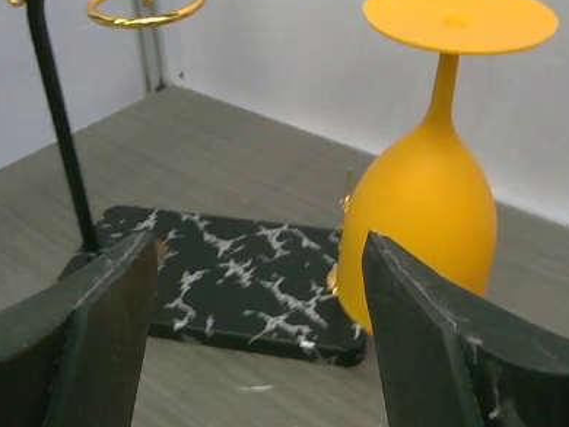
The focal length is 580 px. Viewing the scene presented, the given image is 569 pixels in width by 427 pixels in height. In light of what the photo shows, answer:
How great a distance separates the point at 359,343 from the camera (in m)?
0.432

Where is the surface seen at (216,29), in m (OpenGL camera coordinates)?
(-0.091, 0.248, -0.756)

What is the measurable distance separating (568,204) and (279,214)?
289mm

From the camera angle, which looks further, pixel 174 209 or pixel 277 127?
pixel 277 127

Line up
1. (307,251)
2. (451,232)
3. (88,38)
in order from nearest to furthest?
(451,232)
(307,251)
(88,38)

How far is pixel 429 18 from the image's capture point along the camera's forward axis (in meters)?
0.226

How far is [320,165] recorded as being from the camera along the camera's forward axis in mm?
653

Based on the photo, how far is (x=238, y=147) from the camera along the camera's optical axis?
2.244 feet

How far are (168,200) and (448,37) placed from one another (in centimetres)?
43.4

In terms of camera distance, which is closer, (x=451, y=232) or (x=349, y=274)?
(x=451, y=232)

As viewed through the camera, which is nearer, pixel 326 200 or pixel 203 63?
pixel 326 200

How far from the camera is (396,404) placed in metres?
0.117

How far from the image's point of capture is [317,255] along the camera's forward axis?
507 mm

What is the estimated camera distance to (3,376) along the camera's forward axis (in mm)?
64

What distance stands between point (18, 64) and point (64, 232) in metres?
0.263

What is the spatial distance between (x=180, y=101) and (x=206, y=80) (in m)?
0.058

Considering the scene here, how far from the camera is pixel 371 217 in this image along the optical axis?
28.7cm

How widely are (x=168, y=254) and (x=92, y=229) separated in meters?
0.069

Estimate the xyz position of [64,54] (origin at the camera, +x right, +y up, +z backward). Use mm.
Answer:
(-288, 209, -731)

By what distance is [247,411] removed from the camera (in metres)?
0.408

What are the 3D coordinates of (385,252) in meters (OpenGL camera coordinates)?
(0.022, -0.008, -0.128)

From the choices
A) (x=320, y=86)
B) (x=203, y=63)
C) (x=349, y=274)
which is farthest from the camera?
(x=203, y=63)

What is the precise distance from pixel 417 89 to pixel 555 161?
157 mm
